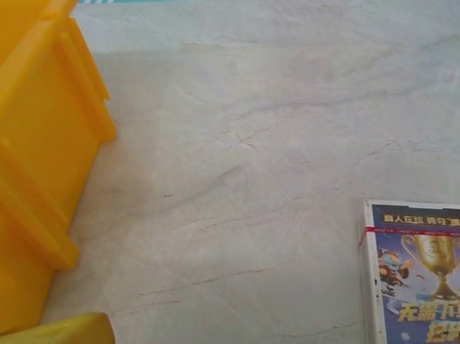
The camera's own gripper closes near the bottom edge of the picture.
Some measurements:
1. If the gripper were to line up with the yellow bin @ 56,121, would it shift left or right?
left
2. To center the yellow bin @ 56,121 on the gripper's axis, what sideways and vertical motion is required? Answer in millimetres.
left 110 mm / up 32 mm
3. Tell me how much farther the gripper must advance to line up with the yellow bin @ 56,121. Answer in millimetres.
98 mm
